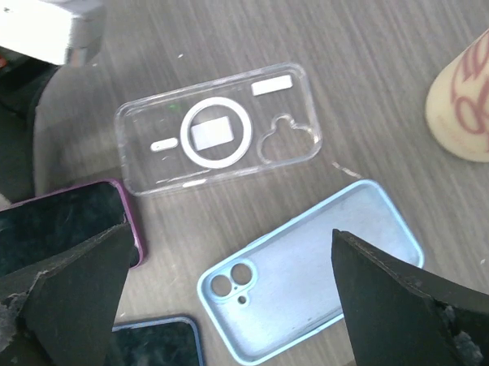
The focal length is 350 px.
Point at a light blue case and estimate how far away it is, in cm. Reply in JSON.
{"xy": [276, 308], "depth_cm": 25.5}
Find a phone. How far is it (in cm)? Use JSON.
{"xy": [154, 359], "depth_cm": 25.8}
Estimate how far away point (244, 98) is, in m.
0.27
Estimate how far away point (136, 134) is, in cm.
28.0
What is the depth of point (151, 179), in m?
0.28
